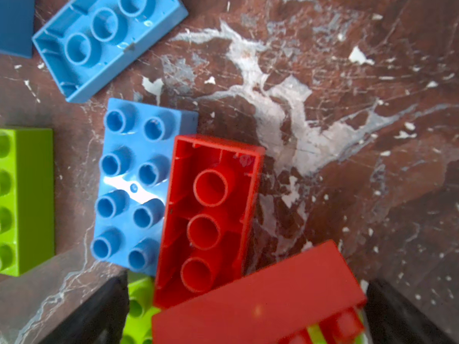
Find the gripper displacement, left-right and up-down in the camera view, that aligns it with the studs-down blue lego at (126, 8).
4.7 centimetres left and 8.5 centimetres up.
Moving forward 4 centimetres along where it's aimed, does the hand stay short of the studs-down blue lego at (126, 8)?
Yes.
sideways offset the red lego at (213, 333) vs gripper
Roughly 0.8 centimetres left.
Could you estimate how far the red lego at (213, 333) is from the camera?
I'd estimate 7.6 centimetres.
